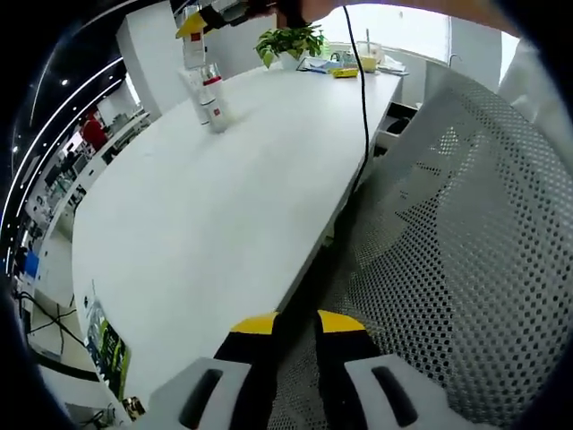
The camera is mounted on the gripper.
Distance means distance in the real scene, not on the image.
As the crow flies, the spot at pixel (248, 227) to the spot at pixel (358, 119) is 30.0 centimeters.
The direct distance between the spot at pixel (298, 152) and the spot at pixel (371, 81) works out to 56.4 centimeters.
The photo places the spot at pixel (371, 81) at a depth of 51.2 centimeters.
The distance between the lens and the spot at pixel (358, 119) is 31.9 centimeters.
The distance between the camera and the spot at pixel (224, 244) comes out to 19.8 centimeters.
